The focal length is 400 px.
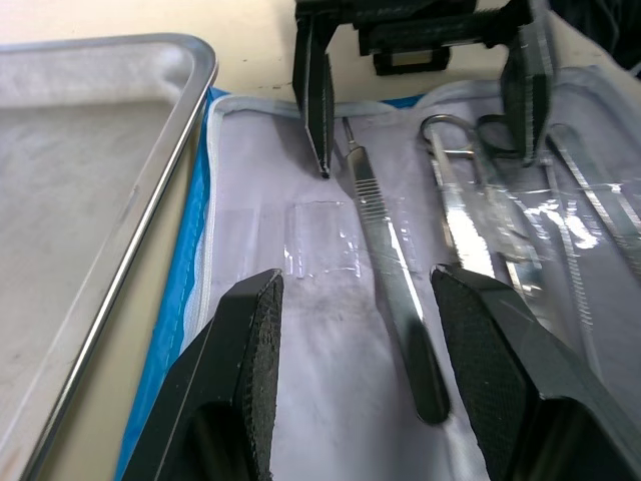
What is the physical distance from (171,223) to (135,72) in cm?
9.0

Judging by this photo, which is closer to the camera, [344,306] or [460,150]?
[344,306]

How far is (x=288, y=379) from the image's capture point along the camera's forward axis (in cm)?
10.6

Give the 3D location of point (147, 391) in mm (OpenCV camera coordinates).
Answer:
(-45, 39, 100)

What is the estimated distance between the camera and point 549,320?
0.11 m

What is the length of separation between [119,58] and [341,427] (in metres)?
0.19

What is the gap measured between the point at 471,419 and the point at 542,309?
4.8 cm

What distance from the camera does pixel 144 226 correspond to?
0.451 feet

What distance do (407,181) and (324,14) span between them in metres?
0.08

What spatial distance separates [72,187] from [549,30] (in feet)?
0.67

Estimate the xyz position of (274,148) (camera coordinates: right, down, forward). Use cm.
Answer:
(-1.9, -3.7, 16.1)

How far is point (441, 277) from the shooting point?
0.315 ft

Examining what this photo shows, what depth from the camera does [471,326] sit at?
7.7 cm

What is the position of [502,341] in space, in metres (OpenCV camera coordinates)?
(0.029, 0.017, 0.064)

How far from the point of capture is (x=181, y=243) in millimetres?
133

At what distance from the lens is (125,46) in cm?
18.4

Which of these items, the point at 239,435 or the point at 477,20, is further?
the point at 477,20

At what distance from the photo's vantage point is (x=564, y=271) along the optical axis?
0.12 m

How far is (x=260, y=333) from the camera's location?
0.243ft

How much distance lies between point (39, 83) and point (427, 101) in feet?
0.62

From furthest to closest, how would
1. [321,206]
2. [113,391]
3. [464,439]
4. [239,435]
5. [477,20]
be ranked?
[477,20]
[321,206]
[113,391]
[464,439]
[239,435]

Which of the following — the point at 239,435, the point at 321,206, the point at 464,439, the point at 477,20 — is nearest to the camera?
the point at 239,435

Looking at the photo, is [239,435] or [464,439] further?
[464,439]
